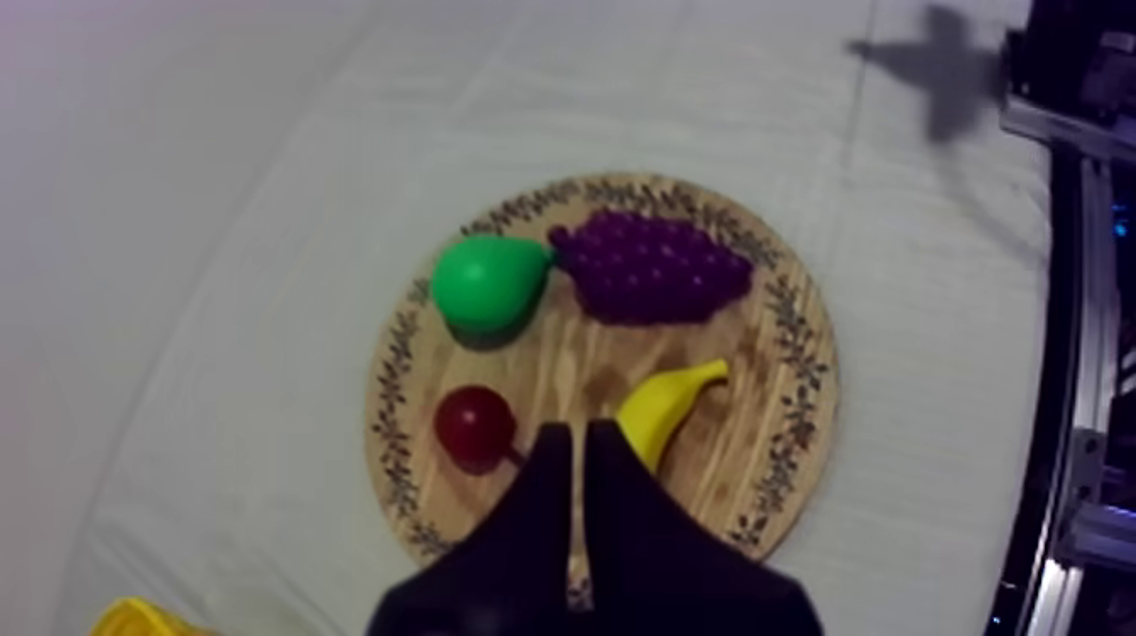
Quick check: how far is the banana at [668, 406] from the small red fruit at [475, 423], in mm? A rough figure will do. Around 119 millimeters.
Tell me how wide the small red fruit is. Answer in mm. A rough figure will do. The small red fruit: about 49 millimeters.
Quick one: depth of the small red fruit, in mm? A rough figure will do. Depth: 403 millimeters.
